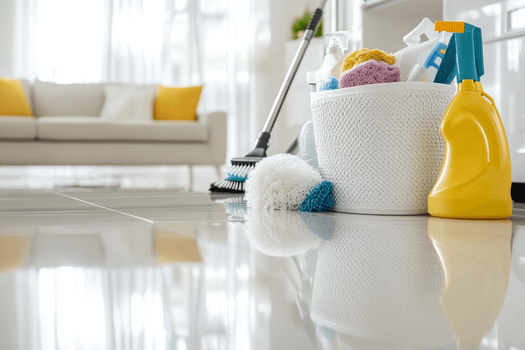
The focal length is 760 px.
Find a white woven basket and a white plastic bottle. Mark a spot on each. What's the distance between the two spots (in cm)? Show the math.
White woven basket: at (381, 145), depth ~ 110.6 cm
White plastic bottle: at (417, 49), depth ~ 116.8 cm
Gap in the image plane ~ 16.2 cm
Depth gap = 116.8 - 110.6 = 6.2 cm
Distance = sqrt(gap in the image plane**2 + depth gap**2) = sqrt(16.2**2 + 6.2**2) = 17.3 cm
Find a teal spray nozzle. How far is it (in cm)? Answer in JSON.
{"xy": [461, 53], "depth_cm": 109.0}
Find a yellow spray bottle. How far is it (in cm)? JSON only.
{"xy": [471, 138], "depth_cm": 105.4}
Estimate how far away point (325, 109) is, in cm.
116.0
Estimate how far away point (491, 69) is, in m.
1.433
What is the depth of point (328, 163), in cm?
116.8
